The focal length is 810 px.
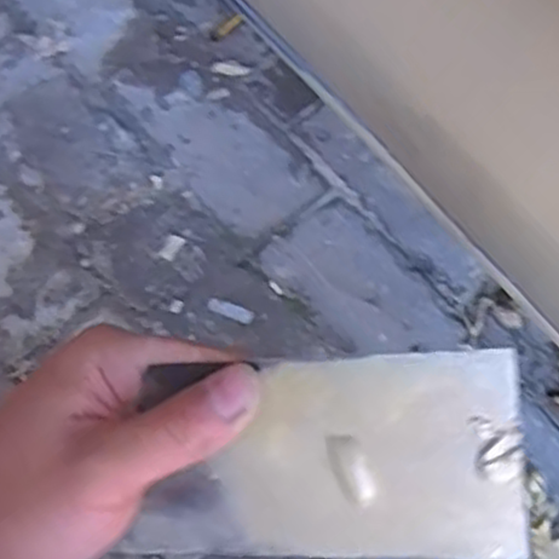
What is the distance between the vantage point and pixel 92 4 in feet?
2.768

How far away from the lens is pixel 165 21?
82.8 centimetres

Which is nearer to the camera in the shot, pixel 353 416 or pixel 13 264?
pixel 353 416

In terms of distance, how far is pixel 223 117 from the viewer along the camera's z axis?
2.585ft

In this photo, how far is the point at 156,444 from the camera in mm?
262

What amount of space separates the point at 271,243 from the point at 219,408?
18.81 inches

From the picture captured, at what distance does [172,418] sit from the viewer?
0.264 metres

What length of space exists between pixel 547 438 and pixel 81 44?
57.7cm

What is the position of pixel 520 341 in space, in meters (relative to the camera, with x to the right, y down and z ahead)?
(0.208, 0.054, 0.694)

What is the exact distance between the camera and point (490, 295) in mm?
714

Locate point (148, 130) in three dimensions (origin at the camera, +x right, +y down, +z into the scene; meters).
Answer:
(-0.125, -0.142, 0.788)

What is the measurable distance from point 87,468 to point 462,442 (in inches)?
4.75

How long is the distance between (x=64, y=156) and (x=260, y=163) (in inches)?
7.28

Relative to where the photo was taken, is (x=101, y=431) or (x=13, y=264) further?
(x=13, y=264)

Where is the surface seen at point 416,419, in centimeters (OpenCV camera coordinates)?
(4.4, 4.5, 25.7)

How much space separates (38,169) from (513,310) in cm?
45.4

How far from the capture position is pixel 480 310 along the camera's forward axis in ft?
2.325

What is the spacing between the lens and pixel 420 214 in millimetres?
753

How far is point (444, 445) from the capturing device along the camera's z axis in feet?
0.841

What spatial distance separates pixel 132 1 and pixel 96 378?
0.651 metres
